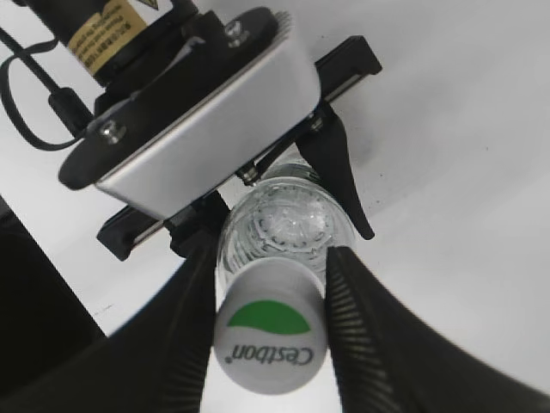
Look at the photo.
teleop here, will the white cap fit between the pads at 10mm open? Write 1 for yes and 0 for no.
0
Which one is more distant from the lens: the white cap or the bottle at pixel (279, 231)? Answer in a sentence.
The bottle is farther.
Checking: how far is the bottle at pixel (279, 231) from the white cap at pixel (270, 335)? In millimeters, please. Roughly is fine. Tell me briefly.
Just about 66mm.
